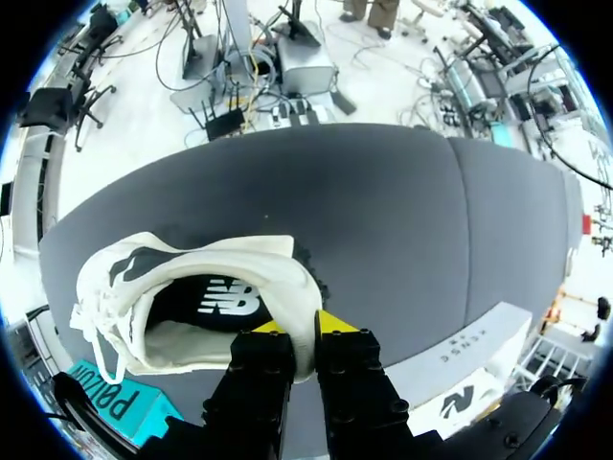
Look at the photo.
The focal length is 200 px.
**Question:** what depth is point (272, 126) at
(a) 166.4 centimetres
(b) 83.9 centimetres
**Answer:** (b) 83.9 centimetres

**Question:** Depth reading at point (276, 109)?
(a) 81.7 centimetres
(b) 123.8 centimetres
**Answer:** (a) 81.7 centimetres

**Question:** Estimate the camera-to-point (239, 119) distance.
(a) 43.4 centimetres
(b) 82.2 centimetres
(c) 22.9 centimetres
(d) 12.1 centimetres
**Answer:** (b) 82.2 centimetres

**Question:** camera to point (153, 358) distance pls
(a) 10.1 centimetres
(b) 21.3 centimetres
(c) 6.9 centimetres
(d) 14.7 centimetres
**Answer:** (a) 10.1 centimetres

